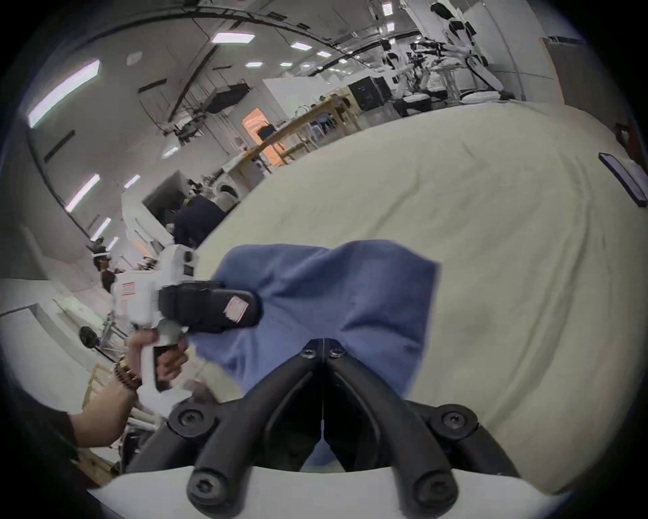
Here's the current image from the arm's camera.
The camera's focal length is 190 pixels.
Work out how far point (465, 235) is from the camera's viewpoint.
About 16.4 centimeters.

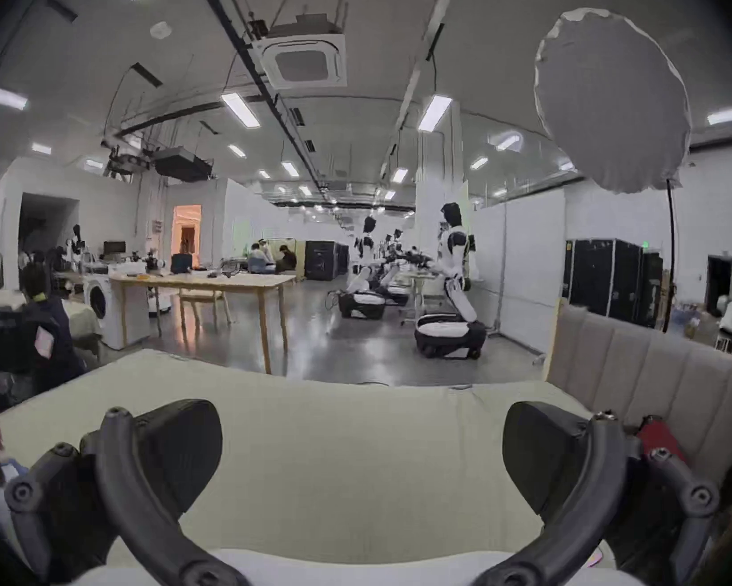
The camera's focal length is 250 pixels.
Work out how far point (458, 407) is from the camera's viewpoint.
About 79.8 centimeters.

